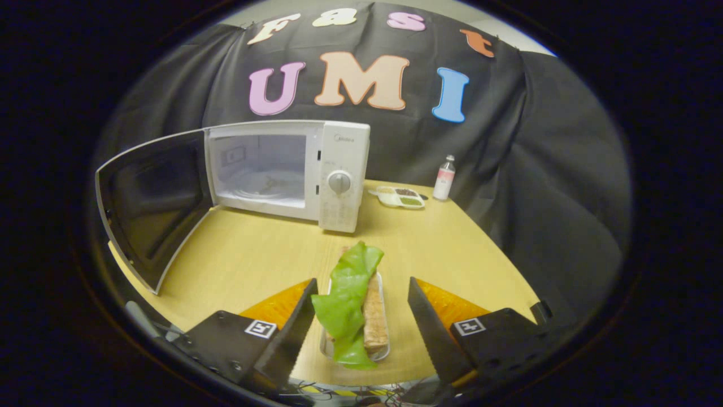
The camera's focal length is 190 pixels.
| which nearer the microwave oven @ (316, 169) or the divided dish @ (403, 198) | the microwave oven |
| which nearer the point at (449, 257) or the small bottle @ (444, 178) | the point at (449, 257) |
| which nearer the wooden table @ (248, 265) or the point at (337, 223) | the wooden table @ (248, 265) |
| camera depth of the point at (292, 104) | 60.8cm |
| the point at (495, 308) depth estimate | 22.6cm |
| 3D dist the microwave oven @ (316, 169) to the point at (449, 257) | 37.5cm |
